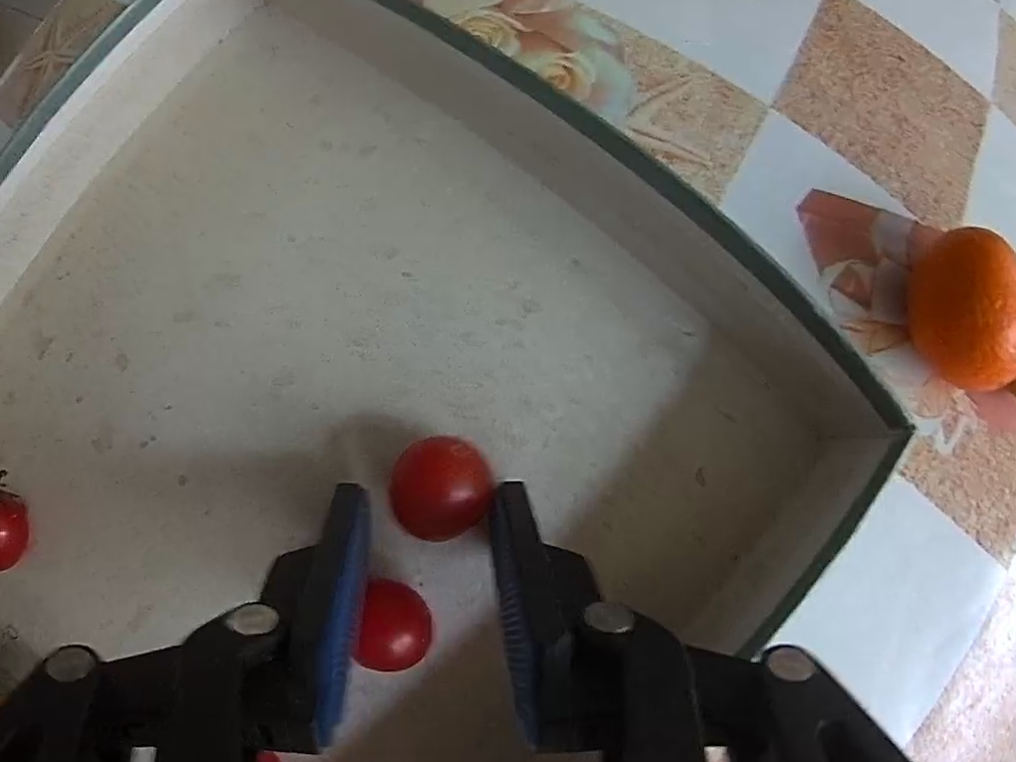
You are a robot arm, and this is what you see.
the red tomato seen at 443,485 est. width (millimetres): 20
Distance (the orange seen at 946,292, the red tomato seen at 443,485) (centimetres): 11.8
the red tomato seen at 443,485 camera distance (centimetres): 11.4
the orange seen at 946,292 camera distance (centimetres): 9.7
